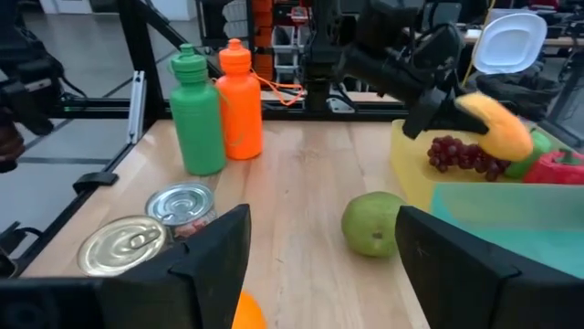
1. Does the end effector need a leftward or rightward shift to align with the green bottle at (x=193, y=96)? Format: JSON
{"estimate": "left"}
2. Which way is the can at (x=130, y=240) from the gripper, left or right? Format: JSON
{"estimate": "left"}
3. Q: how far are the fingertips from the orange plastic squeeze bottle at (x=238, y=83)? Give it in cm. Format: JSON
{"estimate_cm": 38.8}
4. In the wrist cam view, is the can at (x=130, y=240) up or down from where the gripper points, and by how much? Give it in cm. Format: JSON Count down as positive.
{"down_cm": 12.9}
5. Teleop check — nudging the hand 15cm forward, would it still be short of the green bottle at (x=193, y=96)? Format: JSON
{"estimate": true}
